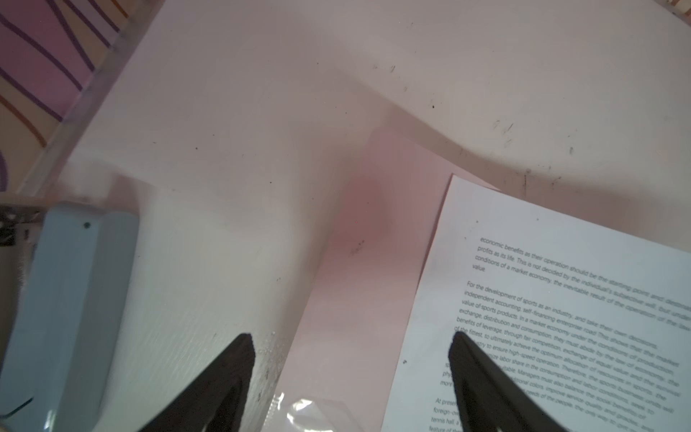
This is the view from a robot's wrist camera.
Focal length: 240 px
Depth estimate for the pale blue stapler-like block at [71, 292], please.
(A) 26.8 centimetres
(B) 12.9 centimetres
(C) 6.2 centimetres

B

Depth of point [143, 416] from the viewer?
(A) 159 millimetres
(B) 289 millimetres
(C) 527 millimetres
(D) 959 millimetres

A

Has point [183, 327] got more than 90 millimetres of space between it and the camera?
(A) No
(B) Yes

B

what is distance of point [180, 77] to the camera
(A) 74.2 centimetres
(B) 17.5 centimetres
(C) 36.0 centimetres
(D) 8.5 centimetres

B

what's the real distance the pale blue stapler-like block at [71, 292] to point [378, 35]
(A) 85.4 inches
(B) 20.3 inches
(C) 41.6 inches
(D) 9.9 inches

D

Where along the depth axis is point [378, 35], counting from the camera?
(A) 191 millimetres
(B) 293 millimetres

A

